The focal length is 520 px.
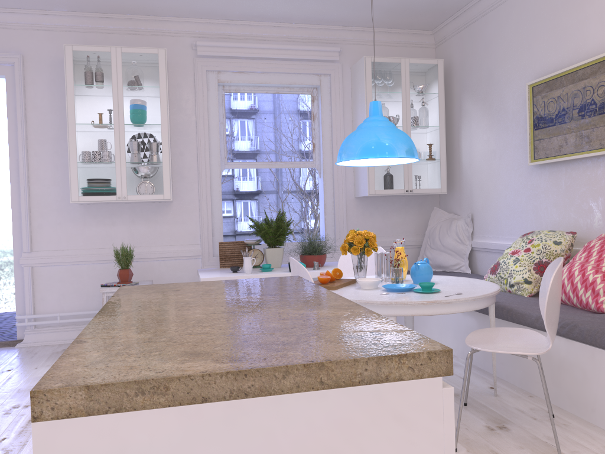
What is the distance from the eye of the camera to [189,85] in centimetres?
493

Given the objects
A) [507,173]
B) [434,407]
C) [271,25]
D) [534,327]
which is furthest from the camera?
[271,25]

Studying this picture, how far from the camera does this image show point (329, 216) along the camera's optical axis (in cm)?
531

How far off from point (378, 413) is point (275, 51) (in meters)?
4.64

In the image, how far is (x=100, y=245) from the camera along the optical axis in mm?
4776

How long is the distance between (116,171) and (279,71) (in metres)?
1.85

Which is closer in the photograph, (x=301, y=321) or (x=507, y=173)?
(x=301, y=321)

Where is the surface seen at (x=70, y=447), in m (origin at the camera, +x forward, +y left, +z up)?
(0.75, 0.33, -0.31)

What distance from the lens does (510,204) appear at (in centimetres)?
436

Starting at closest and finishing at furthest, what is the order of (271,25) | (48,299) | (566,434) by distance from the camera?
(566,434) → (48,299) → (271,25)

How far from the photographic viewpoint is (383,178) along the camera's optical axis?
4975 millimetres

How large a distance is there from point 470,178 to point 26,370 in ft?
13.3

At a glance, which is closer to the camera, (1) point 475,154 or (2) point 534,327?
(2) point 534,327

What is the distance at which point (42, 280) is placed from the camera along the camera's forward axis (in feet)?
15.3

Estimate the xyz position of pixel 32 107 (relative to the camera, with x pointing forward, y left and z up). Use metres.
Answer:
(4.63, 2.38, 1.06)

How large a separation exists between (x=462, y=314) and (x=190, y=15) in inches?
138

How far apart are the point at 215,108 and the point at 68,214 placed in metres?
1.67

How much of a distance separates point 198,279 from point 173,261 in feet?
0.95

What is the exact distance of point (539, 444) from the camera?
237cm

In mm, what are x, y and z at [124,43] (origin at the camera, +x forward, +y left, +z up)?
(4797, 1625, 1680)

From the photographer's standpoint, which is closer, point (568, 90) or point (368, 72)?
point (568, 90)

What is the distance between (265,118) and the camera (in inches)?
207

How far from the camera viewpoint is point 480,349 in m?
2.36
